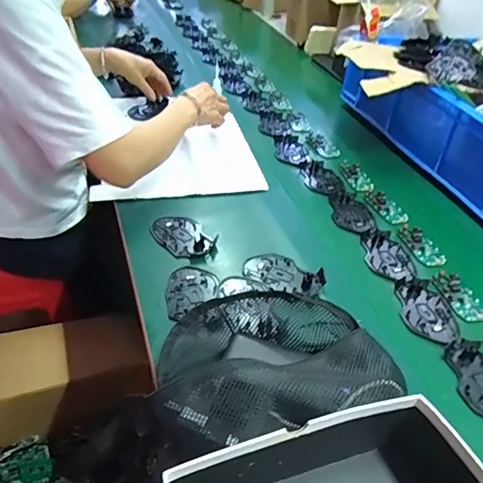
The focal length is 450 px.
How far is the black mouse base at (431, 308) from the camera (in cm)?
62.2
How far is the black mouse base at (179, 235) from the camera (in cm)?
69.2
